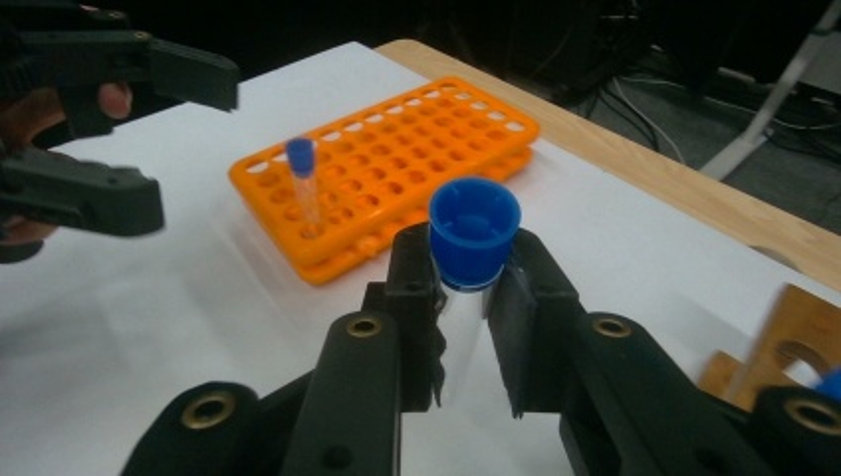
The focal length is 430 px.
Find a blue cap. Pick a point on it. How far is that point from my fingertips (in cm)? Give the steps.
Where the fingertips would meet: pixel (453, 262), depth ≈ 11.2 cm
Blue cap: pixel (475, 231), depth ≈ 7.4 cm
Ahead = object depth - fingertip depth = 7.4 - 11.2 = -3.8 cm
Right of the fingertips ≈ 0.1 cm
Down from the fingertips ≈ -0.8 cm
Straight-line distance = √(ahead² + right² + down²) = √((-3.8)² + 0.1² + (-0.8)²) = 3.9 cm
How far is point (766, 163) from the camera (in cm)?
141.9
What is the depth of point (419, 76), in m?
0.538
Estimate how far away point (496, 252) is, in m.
0.069
